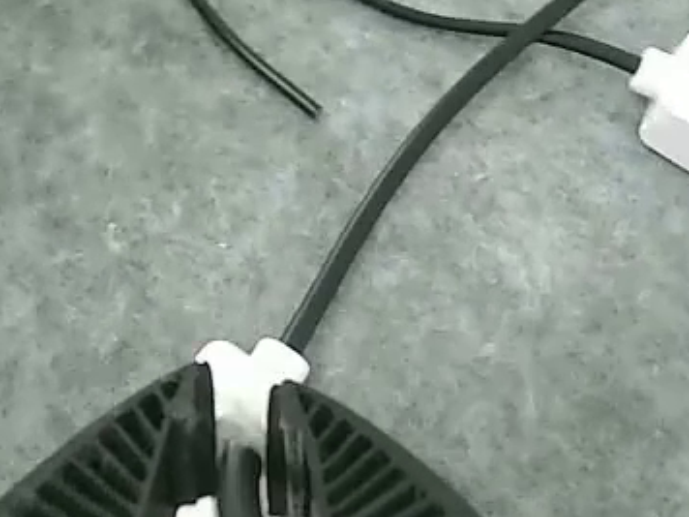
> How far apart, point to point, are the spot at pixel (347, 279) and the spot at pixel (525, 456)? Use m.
0.052
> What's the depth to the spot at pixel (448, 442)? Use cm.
18.2
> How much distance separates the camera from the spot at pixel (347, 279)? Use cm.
18.7
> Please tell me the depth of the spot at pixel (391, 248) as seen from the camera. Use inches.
7.5
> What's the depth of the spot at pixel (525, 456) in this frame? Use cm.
18.5
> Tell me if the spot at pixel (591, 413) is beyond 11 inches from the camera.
No
